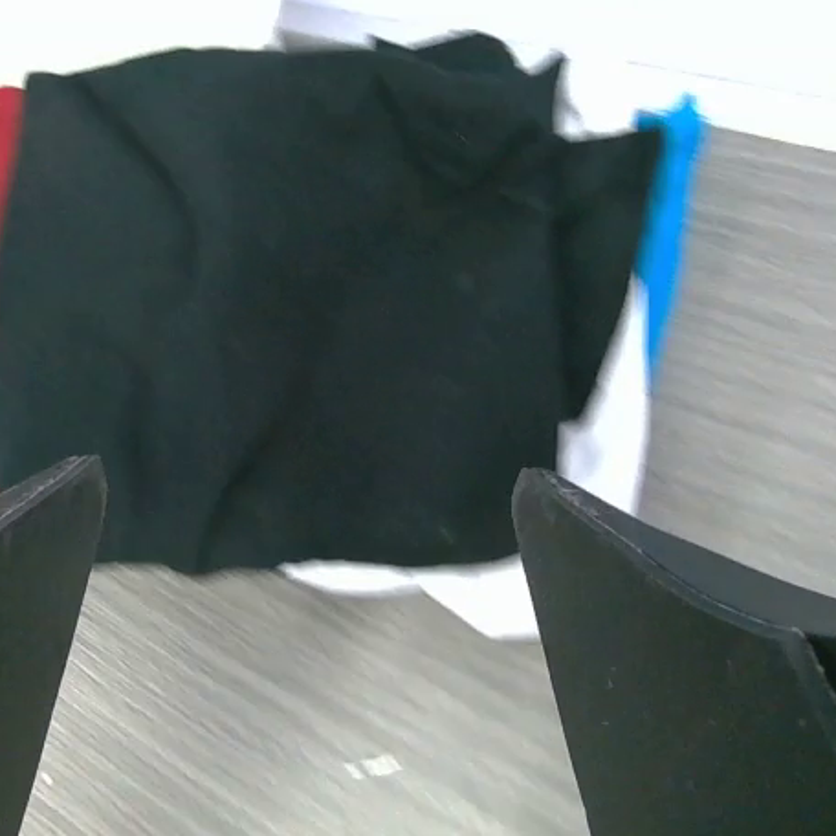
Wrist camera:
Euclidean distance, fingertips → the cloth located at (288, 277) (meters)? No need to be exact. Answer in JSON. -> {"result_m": 0.12}
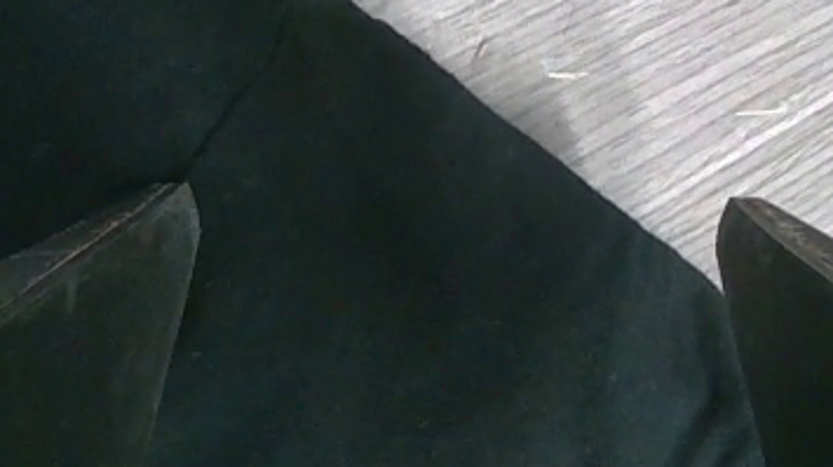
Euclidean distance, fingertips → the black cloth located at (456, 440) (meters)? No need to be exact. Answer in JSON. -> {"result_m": 0.06}
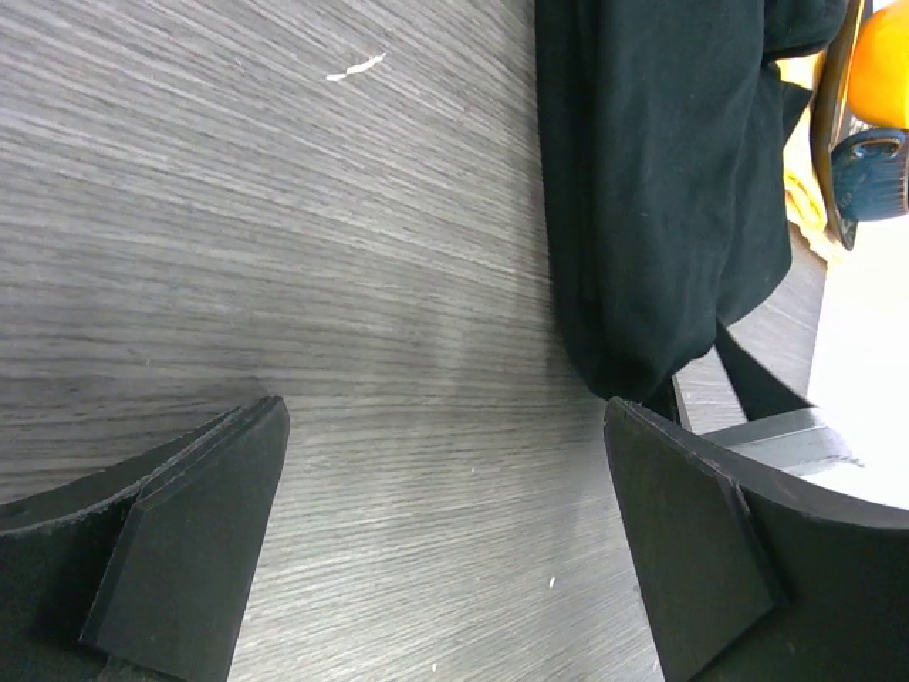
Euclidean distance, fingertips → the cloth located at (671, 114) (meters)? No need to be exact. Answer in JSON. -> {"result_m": 0.15}
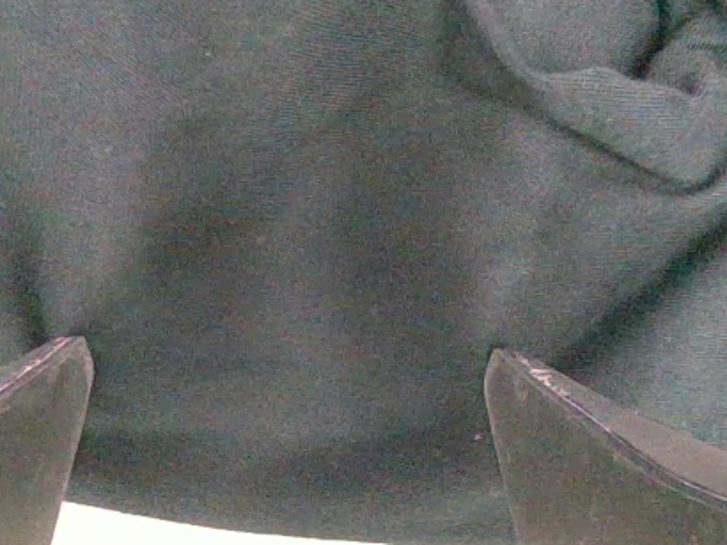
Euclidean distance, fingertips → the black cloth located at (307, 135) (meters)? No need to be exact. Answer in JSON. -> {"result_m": 0.05}
